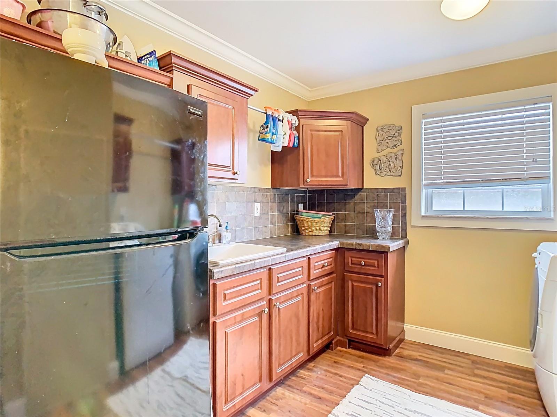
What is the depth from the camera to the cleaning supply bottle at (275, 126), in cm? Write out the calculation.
Edges: (274, 109), (274, 144)
Actual size parallel to the image plane ≈ 28.1 cm
Size in pixels = 144 − 109 = 35 px
Focal length ≈ 320 px
Depth = focal length × actual size ÷ size in pixels = 320 × 28.1 ÷ 35 = 256.9 cm
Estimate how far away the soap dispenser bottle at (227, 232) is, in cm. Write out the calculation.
Edges: (227, 221), (226, 243)
Actual size parallel to the image plane ≈ 16.7 cm
Size in pixels = √((227 − 226)² + (243 − 221)²) = 22 px
Depth = focal length × actual size ÷ size in pixels = 320 × 16.7 ÷ 22 = 242.9 cm
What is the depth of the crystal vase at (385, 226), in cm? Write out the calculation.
Edges: (384, 209), (383, 239)
Actual size parallel to the image plane ≈ 27.5 cm
Size in pixels = √((384 − 383)² + (239 − 209)²) = 30 px
Depth = focal length × actual size ÷ size in pixels = 320 × 27.5 ÷ 30 = 293.3 cm
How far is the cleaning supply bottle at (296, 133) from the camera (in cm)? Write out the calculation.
Edges: (295, 116), (295, 147)
Actual size parallel to the image plane ≈ 27.2 cm
Size in pixels = 147 − 116 = 31 px
Depth = focal length × actual size ÷ size in pixels = 320 × 27.2 ÷ 31 = 280.8 cm
